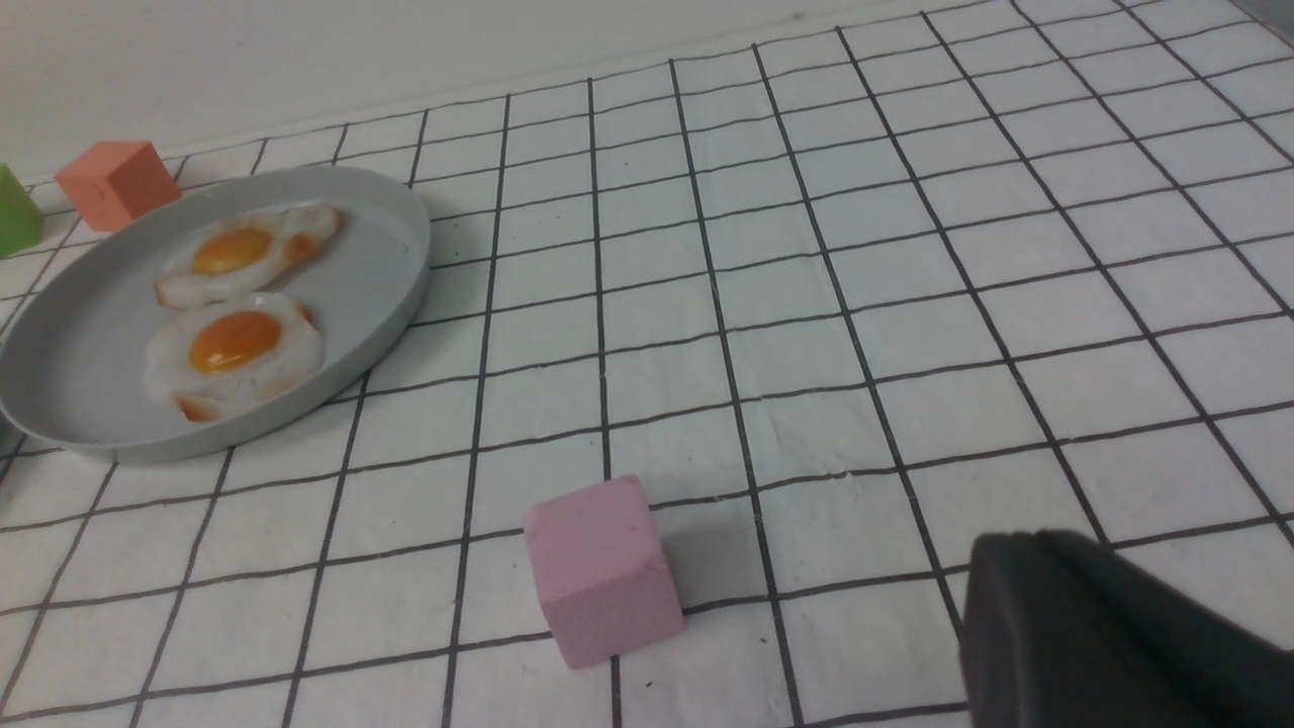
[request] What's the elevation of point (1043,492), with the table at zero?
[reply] 0.0 cm.
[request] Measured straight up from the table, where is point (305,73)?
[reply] 1.9 cm.
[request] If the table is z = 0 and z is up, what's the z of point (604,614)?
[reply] 2.2 cm.
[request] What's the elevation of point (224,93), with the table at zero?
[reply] 1.7 cm.
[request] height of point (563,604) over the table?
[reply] 3.2 cm.
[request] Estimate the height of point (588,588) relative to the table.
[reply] 3.4 cm.
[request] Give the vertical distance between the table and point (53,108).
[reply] 2.8 cm.
